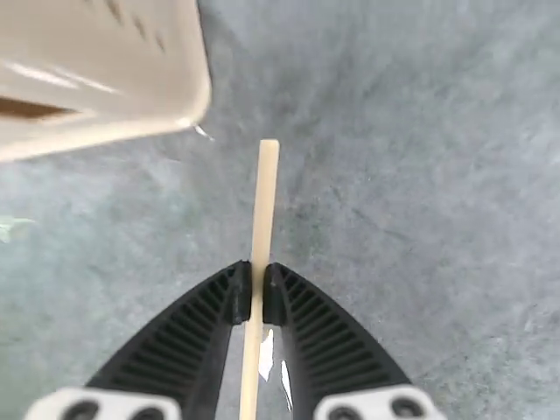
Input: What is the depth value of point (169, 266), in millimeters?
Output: 209 millimeters.
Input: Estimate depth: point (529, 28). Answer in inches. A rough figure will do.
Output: 7 inches.
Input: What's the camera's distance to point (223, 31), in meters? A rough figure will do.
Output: 0.19 meters.
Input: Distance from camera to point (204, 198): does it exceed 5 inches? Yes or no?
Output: Yes.
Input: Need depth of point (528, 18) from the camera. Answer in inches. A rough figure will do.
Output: 7 inches.
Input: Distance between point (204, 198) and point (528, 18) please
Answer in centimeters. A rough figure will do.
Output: 17 centimeters.
